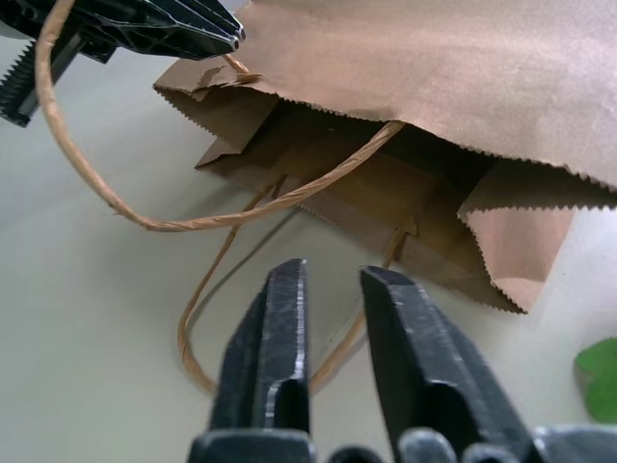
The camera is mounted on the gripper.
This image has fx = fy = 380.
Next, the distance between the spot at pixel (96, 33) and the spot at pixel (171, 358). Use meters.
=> Roughly 0.140 metres.
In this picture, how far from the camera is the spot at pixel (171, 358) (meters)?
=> Maybe 0.163 metres.
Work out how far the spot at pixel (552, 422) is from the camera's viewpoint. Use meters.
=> About 0.127 metres.
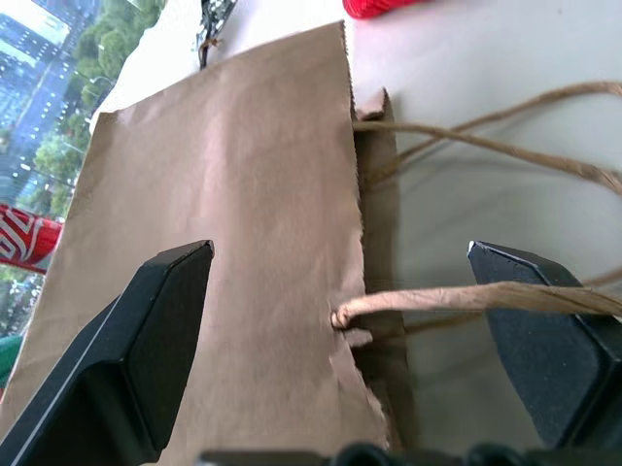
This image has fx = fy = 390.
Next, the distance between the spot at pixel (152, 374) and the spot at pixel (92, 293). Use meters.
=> Roughly 0.129 metres.
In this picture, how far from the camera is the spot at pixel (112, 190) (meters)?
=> Maybe 0.199 metres.
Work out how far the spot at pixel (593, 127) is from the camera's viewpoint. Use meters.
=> About 0.113 metres.
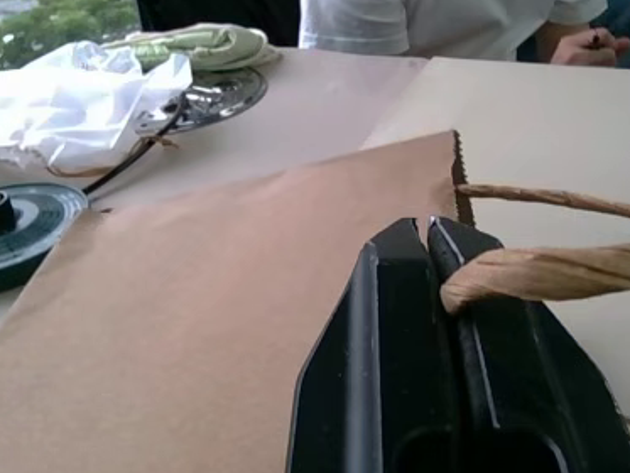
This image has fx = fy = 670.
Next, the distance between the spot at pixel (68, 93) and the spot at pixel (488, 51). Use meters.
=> Roughly 0.565 metres.
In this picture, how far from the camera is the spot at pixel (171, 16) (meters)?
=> Maybe 0.889 metres.
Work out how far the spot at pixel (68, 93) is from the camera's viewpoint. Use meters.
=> About 0.519 metres.
